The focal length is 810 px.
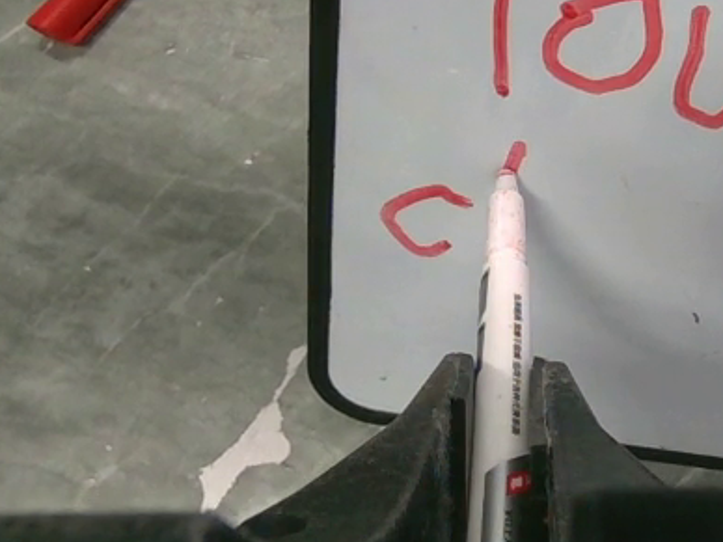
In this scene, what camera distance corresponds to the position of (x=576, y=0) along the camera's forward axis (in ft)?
0.500

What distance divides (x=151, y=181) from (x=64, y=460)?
9.1cm

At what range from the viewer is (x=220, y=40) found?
293 mm

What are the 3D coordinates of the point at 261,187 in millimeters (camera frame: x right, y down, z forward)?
(-31, -28, 283)

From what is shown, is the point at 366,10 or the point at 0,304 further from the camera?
the point at 0,304

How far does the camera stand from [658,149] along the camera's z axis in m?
0.169

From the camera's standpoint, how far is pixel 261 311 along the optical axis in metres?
0.275

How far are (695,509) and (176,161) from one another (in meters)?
0.267

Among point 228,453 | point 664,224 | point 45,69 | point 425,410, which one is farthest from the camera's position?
point 45,69

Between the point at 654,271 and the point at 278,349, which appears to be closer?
the point at 654,271

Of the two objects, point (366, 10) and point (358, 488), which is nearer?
point (358, 488)

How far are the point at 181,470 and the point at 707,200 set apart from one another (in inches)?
7.06

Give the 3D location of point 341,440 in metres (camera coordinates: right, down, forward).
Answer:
(-0.005, 0.054, 0.265)

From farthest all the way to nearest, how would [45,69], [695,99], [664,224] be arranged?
[45,69] → [664,224] → [695,99]

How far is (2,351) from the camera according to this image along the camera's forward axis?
27.7 centimetres

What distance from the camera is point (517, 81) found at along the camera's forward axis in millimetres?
166

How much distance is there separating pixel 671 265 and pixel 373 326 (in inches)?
3.17

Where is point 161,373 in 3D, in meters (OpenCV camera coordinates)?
(-0.061, 0.032, 0.273)

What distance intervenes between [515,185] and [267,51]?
14.2 cm

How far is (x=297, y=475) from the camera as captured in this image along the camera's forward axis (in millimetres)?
264

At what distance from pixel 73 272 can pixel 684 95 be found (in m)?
0.200

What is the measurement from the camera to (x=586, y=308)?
8.01 inches

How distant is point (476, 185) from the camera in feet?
0.609
